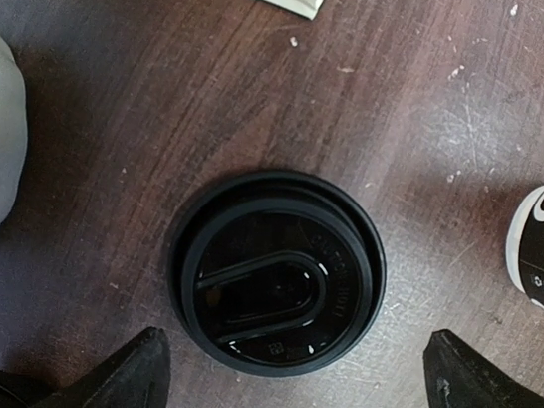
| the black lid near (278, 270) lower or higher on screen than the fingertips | higher |
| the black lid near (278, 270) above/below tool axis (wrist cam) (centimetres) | 0.7 up |
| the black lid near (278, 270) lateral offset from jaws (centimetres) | 0.8 left |
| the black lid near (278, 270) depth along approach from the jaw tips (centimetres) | 3.2 |
